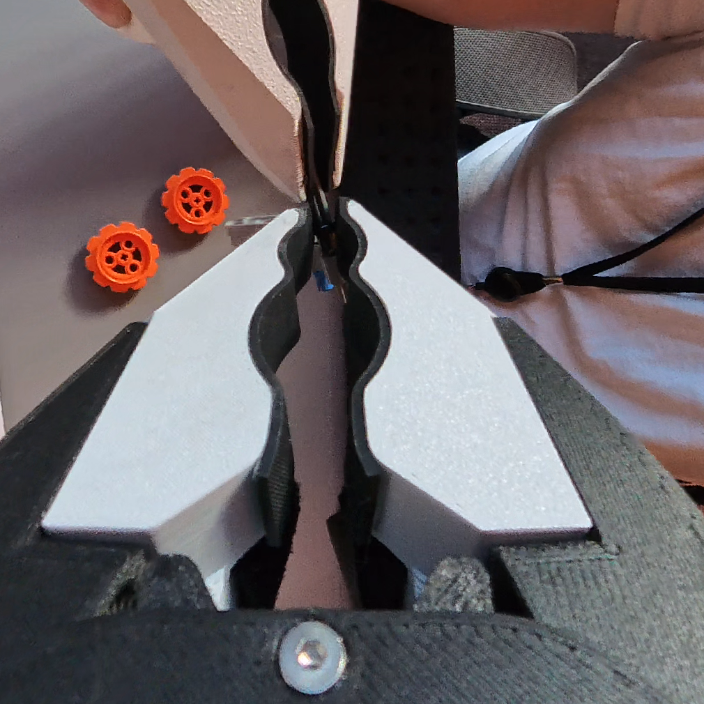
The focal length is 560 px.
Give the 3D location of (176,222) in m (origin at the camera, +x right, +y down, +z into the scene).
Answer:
(-0.107, -0.084, 0.324)

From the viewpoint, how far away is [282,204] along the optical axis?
36.7 centimetres

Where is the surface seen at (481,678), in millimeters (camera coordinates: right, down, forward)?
(11, 27, 55)

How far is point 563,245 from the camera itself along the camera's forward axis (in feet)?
1.412

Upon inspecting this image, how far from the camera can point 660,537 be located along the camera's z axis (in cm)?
6.9

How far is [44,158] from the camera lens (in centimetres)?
29.1

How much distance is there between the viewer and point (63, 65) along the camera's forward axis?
28.4 centimetres

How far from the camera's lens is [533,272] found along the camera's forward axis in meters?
0.441

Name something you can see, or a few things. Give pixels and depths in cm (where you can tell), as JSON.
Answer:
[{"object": "blue pin", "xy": [323, 281]}, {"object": "grey table", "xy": [36, 60], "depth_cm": 27.8}]

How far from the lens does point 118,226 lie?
1.014 ft

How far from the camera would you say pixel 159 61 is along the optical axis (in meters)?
0.308
